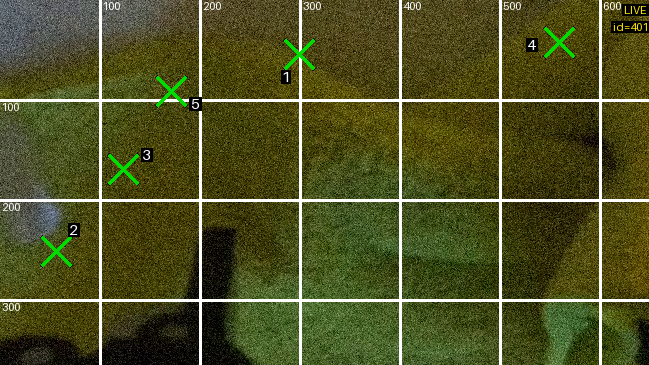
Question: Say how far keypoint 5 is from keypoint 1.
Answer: Roughly 3.4 centimeters

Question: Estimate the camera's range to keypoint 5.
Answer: Roughly 20.0 centimeters

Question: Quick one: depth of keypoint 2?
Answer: Roughly 23.5 centimeters

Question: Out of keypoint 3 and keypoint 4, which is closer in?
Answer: Keypoint 4

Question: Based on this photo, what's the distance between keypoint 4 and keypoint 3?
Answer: Roughly 11.6 centimeters

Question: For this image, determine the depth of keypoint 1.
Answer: Roughly 19.4 centimeters

